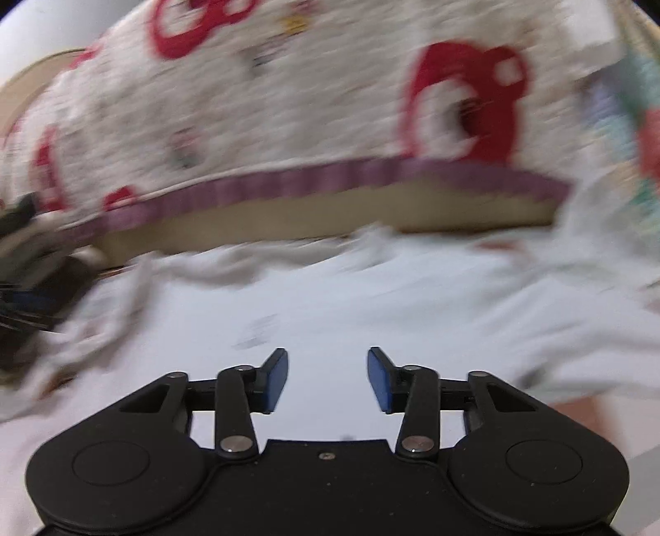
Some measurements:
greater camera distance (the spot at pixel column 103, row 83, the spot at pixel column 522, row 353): the spot at pixel column 103, row 83
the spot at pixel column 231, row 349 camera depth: 30 cm
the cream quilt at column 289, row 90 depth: 36 cm
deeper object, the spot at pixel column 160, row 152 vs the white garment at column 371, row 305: the spot at pixel column 160, row 152
